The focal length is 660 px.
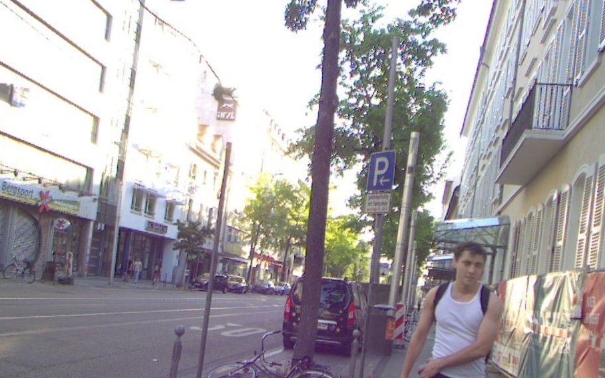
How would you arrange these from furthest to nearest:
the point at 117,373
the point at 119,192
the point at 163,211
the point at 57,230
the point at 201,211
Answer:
the point at 201,211, the point at 163,211, the point at 119,192, the point at 57,230, the point at 117,373

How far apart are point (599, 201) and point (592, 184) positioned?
736 millimetres

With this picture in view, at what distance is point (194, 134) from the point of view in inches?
2508

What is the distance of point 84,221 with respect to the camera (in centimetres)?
4051

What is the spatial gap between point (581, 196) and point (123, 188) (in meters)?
37.0

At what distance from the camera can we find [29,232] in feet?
115

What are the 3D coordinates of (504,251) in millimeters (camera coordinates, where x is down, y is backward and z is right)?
(2198, -23858, 7117)

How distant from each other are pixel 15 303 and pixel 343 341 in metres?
8.98

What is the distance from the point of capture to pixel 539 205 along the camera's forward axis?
16.3 m

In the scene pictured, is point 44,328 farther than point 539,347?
Yes

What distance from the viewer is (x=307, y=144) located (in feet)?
87.7

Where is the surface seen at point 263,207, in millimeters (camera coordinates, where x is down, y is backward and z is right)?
(1870, -65133, -3942)

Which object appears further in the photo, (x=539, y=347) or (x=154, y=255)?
(x=154, y=255)

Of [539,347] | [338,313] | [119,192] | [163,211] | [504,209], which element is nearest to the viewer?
[539,347]

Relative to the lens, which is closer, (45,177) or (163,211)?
(45,177)

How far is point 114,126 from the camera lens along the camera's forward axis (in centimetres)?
4372

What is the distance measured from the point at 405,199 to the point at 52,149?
79.1ft

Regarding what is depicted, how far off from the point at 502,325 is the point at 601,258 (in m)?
6.71

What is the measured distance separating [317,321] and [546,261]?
788cm

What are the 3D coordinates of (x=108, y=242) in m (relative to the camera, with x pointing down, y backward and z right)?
(3.66, -46.13, -13.92)

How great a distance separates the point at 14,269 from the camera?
28016mm

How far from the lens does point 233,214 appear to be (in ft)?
235

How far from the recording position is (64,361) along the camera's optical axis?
29.3ft
